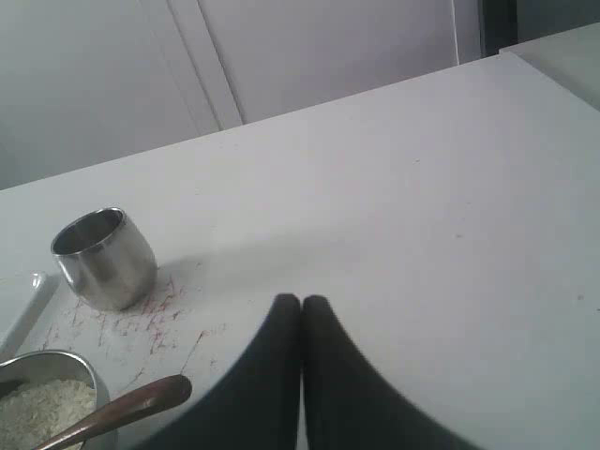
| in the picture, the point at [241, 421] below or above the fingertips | below |
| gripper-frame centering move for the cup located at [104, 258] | 0.162 m left; 0.109 m down |
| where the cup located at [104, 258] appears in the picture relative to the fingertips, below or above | above |
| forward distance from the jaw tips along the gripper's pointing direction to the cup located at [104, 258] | 0.254 m |
